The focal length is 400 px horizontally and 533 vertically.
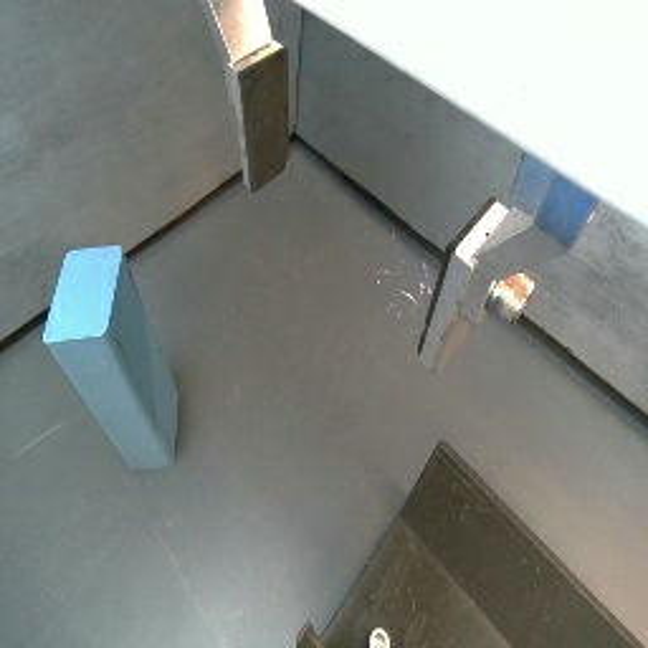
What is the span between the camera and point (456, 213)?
11.90 inches

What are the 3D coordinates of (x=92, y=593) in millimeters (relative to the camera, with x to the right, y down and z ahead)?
(-119, 106, 208)

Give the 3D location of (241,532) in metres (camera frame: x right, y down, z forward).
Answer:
(-0.042, 0.087, 0.223)

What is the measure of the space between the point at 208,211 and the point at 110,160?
0.081 m

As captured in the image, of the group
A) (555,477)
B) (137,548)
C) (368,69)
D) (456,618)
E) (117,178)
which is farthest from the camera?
(368,69)

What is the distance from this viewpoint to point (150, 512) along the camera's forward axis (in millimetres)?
228

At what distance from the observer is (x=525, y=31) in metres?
0.065

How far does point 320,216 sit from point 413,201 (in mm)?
80

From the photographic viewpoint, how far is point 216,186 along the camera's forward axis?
0.353 metres

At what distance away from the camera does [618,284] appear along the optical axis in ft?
0.794

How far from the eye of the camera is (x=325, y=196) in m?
0.361

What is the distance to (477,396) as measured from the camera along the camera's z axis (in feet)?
0.870

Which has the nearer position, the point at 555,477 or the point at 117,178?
the point at 555,477

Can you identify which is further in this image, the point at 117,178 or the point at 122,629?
the point at 117,178

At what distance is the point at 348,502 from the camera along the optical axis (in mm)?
231

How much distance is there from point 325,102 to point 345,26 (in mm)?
309

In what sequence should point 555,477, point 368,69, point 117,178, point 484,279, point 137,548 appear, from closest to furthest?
point 484,279, point 137,548, point 555,477, point 117,178, point 368,69

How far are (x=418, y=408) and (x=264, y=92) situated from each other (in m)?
0.187

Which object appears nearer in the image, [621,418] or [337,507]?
[337,507]

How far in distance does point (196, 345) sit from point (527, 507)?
227 millimetres

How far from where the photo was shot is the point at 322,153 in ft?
1.242

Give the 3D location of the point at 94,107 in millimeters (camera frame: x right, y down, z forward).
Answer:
(-167, -124, 296)

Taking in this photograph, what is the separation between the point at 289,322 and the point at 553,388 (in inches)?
7.31
